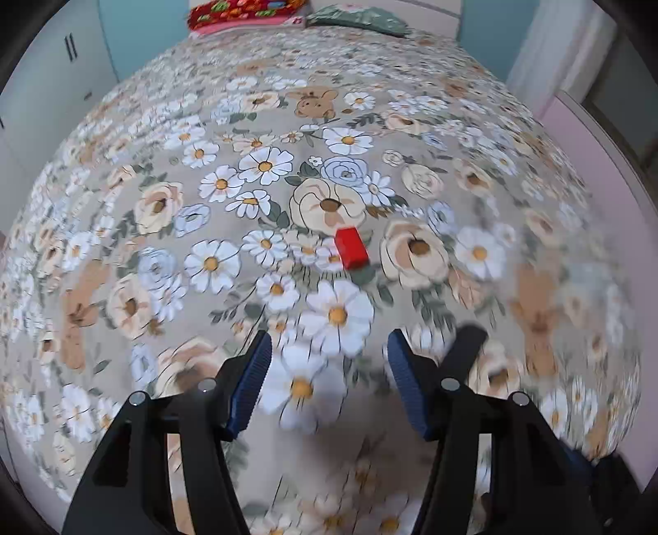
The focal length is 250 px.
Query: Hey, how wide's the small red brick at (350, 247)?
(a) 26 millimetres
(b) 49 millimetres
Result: (a) 26 millimetres
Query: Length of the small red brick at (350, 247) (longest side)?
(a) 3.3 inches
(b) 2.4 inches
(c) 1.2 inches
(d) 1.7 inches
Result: (d) 1.7 inches
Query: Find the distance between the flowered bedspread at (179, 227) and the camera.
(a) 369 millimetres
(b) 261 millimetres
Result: (b) 261 millimetres
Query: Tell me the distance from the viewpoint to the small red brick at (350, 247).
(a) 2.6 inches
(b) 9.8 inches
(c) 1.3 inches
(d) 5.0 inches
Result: (b) 9.8 inches
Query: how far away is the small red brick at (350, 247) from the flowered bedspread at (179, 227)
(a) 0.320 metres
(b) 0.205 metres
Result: (b) 0.205 metres
